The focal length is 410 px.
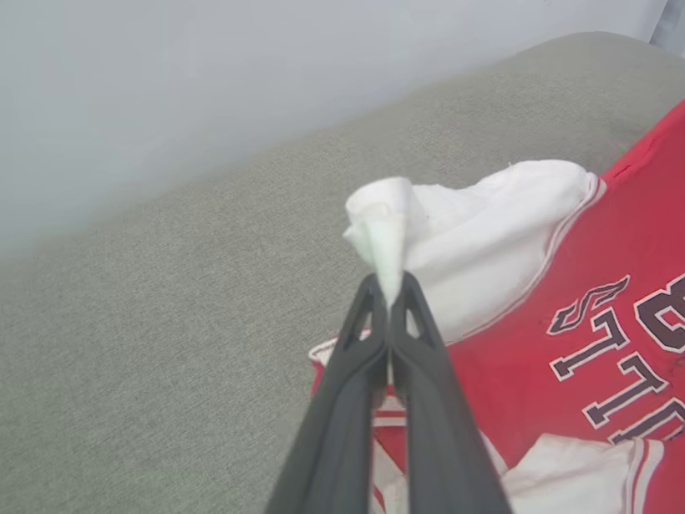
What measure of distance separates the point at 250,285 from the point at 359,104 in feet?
1.428

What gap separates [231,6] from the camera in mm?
487

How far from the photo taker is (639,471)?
19.8 centimetres

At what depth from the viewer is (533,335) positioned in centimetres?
26.4

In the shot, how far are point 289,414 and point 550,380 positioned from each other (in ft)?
0.544

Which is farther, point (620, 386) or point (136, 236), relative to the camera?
point (136, 236)

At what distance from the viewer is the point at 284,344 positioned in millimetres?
288

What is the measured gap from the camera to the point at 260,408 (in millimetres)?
264

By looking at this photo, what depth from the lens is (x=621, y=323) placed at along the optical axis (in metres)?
0.261

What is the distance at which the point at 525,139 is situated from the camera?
39.4 centimetres

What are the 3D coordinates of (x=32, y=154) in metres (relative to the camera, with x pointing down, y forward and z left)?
(-0.114, 0.496, 0.340)

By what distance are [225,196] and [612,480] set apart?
37.6cm

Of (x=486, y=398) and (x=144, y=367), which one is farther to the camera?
(x=144, y=367)

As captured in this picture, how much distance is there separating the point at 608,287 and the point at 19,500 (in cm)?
39.7

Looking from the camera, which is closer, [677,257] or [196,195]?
[677,257]

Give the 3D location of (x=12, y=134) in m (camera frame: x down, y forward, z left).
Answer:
(-0.130, 0.473, 0.346)

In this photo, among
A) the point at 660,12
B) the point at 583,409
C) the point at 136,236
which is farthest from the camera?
the point at 660,12

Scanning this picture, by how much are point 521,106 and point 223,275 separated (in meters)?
0.363

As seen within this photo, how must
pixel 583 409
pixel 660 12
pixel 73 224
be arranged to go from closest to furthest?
pixel 583 409
pixel 73 224
pixel 660 12

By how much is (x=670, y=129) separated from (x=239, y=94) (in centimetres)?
49.0

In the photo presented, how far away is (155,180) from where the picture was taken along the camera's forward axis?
58.0 cm

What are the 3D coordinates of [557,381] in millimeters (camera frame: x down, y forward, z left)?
(80, 245, -137)

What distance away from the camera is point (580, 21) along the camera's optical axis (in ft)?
2.585
